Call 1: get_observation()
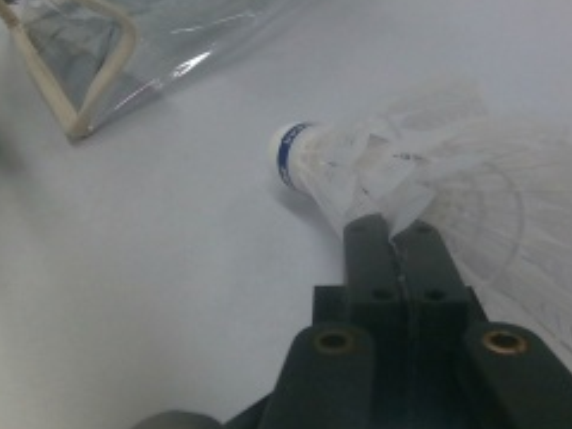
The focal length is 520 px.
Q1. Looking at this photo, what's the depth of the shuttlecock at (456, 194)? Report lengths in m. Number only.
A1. 0.130

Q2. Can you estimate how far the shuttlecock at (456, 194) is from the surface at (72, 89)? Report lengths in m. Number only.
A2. 0.249

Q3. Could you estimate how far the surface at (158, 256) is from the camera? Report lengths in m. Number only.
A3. 0.208

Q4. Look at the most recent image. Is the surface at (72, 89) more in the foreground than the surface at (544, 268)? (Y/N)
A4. N

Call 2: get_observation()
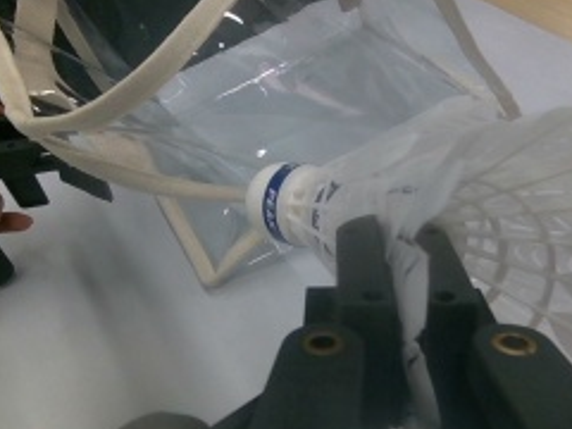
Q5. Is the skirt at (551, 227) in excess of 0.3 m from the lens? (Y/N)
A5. N

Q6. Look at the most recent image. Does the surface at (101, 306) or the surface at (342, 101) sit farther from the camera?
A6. surface at (342, 101)

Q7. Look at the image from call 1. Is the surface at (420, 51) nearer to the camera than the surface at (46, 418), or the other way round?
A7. surface at (46, 418)

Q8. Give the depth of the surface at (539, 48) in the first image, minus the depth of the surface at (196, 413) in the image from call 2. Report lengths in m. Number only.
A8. -0.077

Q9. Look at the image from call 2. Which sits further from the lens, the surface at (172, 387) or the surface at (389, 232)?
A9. surface at (172, 387)

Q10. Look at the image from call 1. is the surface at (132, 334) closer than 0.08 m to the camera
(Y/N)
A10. N

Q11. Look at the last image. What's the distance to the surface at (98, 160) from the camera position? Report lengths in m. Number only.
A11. 0.231

